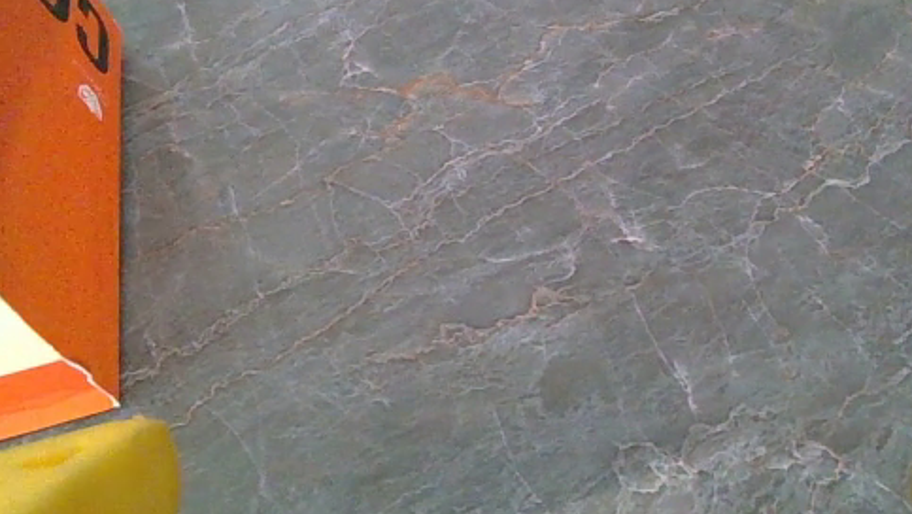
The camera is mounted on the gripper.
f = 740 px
For the fingers to line up with the orange pack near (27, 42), the hand should shift 12.2 centimetres to the left.
Judging by the wrist camera, the tool tip reaches alignment with the orange pack by moving up.
To be level with the orange pack, the gripper must still advance 10.0 centimetres.
